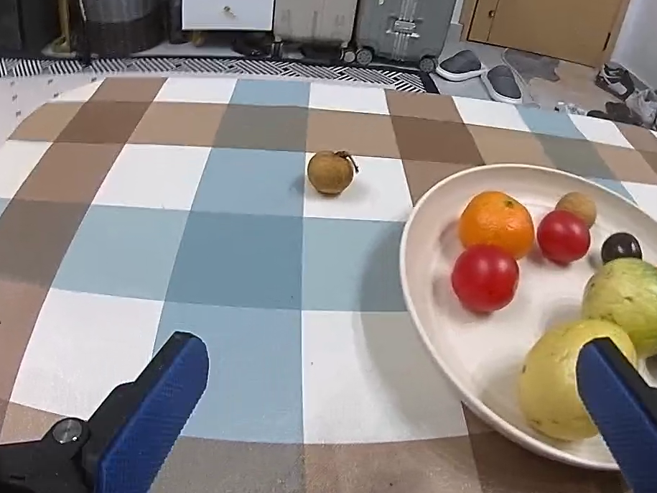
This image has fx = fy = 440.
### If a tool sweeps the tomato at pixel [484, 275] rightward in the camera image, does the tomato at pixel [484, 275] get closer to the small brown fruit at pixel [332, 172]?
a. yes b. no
b

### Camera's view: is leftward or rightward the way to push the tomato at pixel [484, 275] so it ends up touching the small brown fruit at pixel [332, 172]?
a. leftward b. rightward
a

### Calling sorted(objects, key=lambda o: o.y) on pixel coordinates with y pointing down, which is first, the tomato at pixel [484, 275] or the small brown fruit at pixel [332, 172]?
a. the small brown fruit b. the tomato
a

